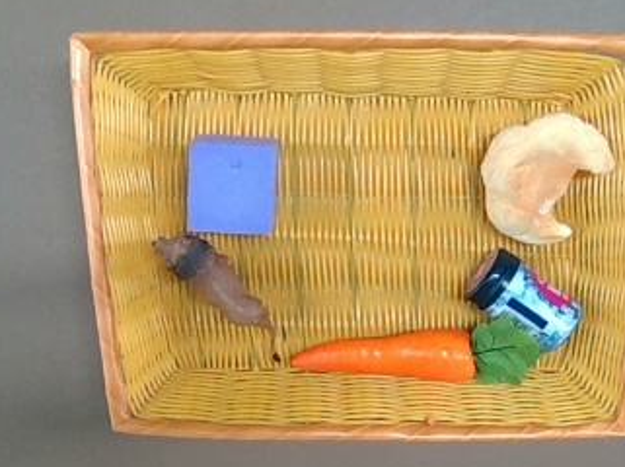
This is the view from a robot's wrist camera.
what is distance of the spot at (x=300, y=390) to the camera
Answer: 575 millimetres
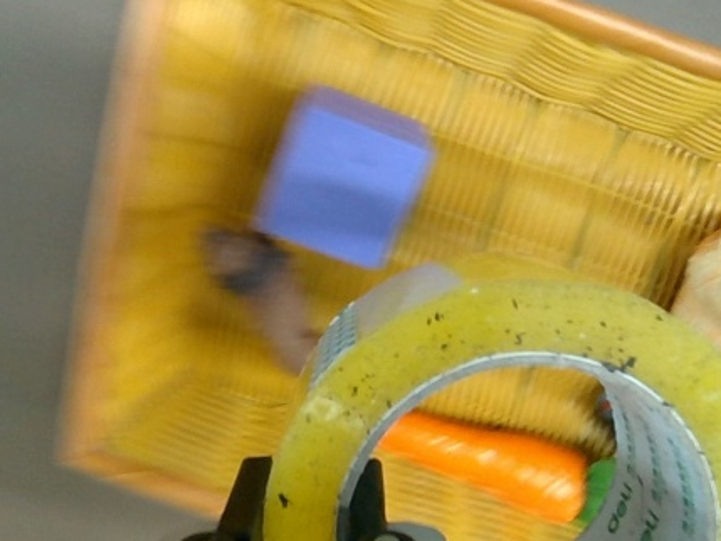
what is distance of the spot at (x=305, y=165) to the camera
Answer: 284 millimetres
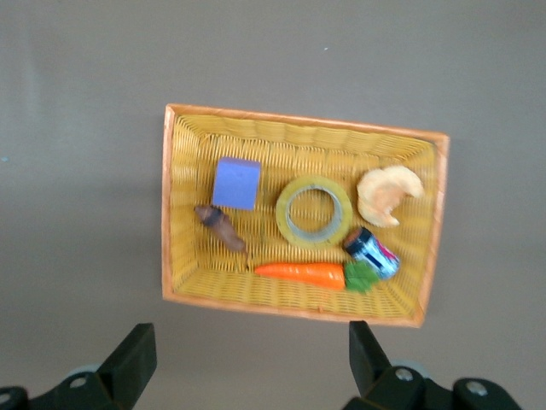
what is distance of the spot at (x=86, y=133) to the camera
Answer: 519 millimetres
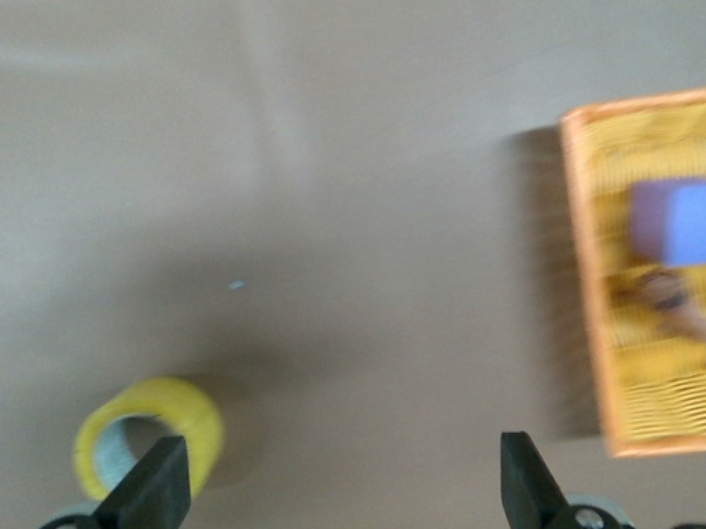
what is distance of the spot at (x=681, y=243) to the camera
Answer: 395 millimetres
